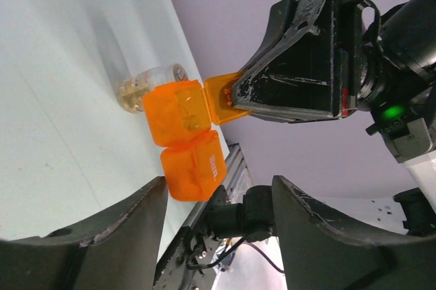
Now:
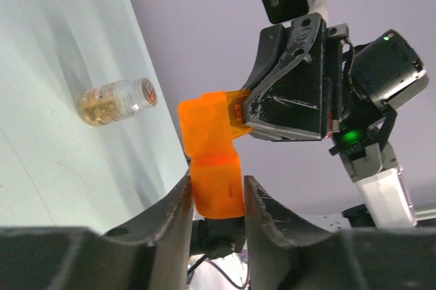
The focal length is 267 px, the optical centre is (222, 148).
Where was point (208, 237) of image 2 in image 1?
[245, 221]
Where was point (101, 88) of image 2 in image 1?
[137, 76]
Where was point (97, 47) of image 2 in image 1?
[134, 37]
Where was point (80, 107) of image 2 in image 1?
[119, 96]
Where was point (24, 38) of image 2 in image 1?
[66, 33]
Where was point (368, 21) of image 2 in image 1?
out of view
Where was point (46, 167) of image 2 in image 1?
[90, 152]
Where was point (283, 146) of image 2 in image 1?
[328, 129]
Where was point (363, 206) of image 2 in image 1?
[418, 189]
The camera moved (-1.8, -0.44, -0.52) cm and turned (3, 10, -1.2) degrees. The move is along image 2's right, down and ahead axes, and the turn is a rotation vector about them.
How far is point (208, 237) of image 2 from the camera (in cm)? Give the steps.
In image 1: (245, 221)
Lens distortion: small
Corrected for the turn = (245, 221) rotated by (-3, -10, 1.2) degrees = (197, 236)
Shift in x = 197 - 208 = -11 px
Pixels from centre = 197 - 222 = -25 px
Depth = (focal length * move right - pixels from centre * move ahead) / shift = (267 * (-1.8) - (-25) * (-0.52)) / (-11) = (-480.6 - 13) / (-11) = -493.6 / (-11) = 44.9 cm
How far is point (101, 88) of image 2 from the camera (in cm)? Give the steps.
In image 1: (137, 76)
Lens distortion: small
Corrected for the turn = (137, 76) rotated by (-3, -10, 1.2) degrees = (85, 84)
Shift in x = 85 - 101 = -16 px
Pixels from centre = 85 - 222 = -137 px
Depth = (focal length * move right - pixels from centre * move ahead) / shift = (267 * (-1.8) - (-137) * (-0.52)) / (-16) = (-480.6 - 71.24) / (-16) = -551.84 / (-16) = 34.5 cm
